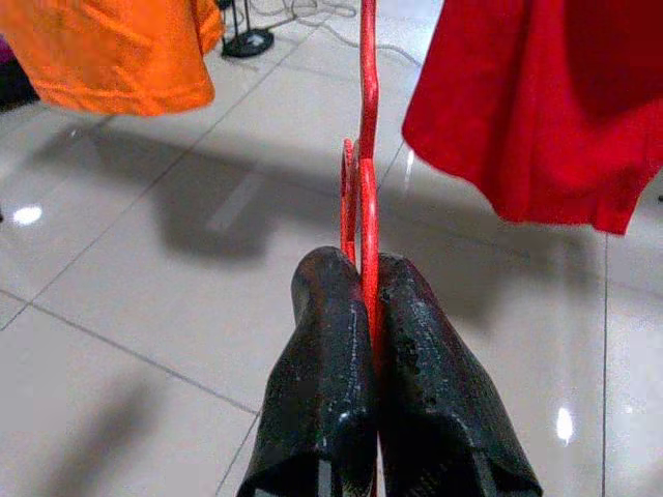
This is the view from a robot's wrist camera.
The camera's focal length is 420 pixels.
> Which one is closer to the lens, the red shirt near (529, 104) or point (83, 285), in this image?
The red shirt near (529, 104), it seems.
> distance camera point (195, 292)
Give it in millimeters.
869 mm from the camera.
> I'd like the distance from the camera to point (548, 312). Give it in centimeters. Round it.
Around 84 cm.
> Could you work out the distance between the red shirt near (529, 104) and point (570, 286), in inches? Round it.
Approximately 27 in.
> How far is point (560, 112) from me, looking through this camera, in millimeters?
Point (560, 112) sits about 323 mm away.
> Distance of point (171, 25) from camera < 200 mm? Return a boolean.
False
